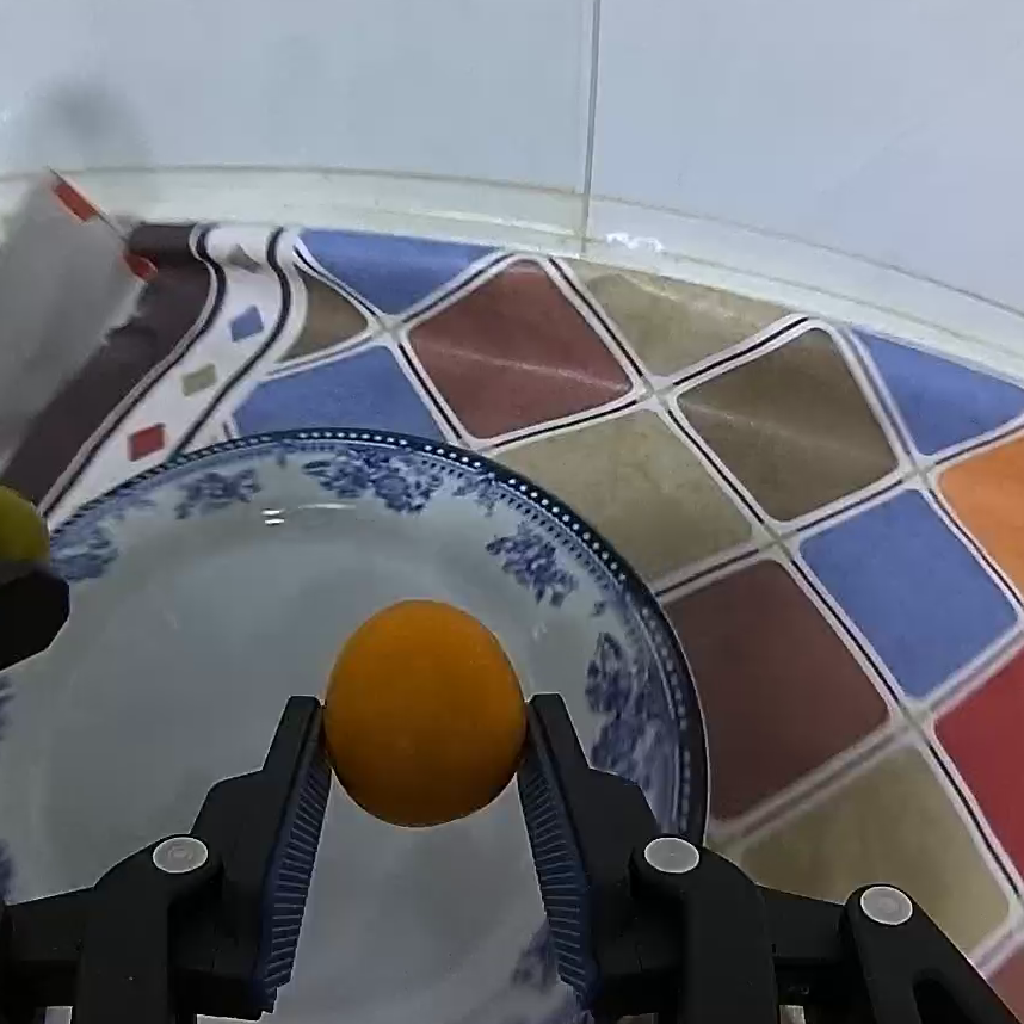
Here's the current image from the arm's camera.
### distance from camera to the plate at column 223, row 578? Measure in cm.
22.4 centimetres or so.

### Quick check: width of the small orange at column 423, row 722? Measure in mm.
About 31 millimetres across.

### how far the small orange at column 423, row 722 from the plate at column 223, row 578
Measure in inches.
Somewhere around 5.3 inches.

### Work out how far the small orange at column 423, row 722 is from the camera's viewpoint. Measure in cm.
About 10.4 centimetres.

